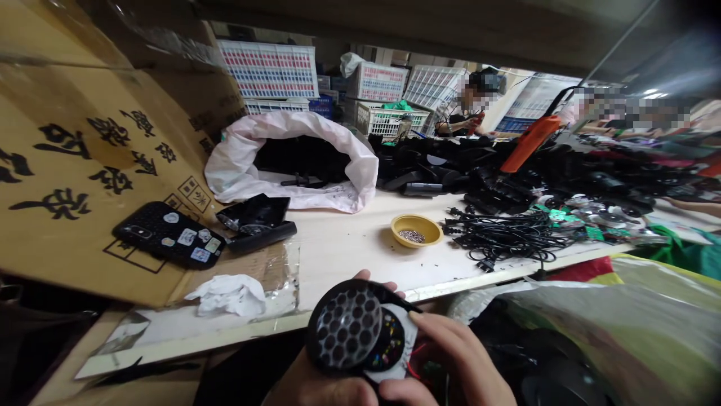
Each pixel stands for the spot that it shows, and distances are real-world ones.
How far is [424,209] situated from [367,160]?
0.823ft

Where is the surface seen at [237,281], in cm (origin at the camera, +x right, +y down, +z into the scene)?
(-18.5, 16.2, 27.1)

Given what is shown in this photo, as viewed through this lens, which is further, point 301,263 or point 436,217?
point 436,217

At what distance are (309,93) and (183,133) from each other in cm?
162.6

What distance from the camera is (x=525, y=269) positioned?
1.209 feet

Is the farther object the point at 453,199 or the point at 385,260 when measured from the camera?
the point at 453,199

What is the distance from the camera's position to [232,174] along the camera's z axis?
387mm

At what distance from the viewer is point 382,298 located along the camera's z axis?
5.80 inches

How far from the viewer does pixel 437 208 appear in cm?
52.9

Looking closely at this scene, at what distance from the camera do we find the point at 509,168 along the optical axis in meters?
0.445

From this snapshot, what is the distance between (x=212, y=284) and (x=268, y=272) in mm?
75

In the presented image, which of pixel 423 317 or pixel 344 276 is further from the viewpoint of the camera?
pixel 344 276

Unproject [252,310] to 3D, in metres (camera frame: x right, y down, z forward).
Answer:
(-0.154, 0.209, 0.257)

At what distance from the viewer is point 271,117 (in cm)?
34.5

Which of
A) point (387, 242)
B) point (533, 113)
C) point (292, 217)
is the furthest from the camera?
point (533, 113)

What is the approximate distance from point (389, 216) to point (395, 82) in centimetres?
245.3

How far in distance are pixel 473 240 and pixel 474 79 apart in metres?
1.417

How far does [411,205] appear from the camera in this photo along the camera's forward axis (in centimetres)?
52.8

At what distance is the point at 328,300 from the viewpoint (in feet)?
0.482

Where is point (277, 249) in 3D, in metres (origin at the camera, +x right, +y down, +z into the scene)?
(-0.161, 0.128, 0.350)

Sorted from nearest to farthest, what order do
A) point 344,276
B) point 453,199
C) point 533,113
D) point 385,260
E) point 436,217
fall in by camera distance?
point 344,276 < point 385,260 < point 436,217 < point 453,199 < point 533,113

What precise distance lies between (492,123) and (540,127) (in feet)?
8.099

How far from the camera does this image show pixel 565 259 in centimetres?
39.5
